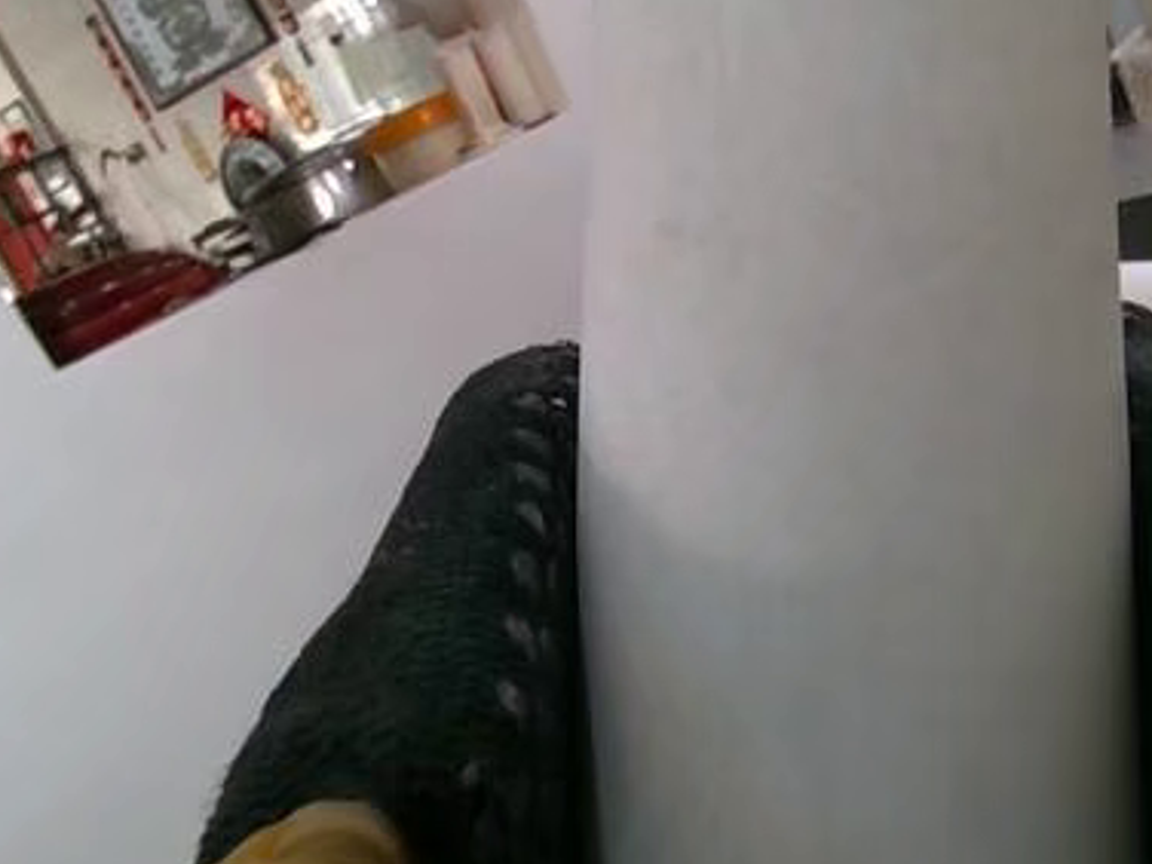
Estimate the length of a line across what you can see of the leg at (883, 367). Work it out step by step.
Actual span: about 3.0 cm
Endpoints: (584, 380), (1120, 357)
Span in the image = sqrt((1120 - 584)^2 + (380 - 357)^2) = 536 px
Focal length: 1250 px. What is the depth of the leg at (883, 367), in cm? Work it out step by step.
Distance = focal length * actual span / span in the image = 1250 * 3.0 / 536 = 7.0 cm
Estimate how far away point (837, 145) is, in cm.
6.6
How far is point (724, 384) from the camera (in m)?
0.067
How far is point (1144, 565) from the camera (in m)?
0.071
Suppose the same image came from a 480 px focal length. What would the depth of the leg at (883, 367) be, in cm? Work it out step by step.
Distance = focal length * actual span / span in the image = 480 * 3.0 / 536 = 2.7 cm
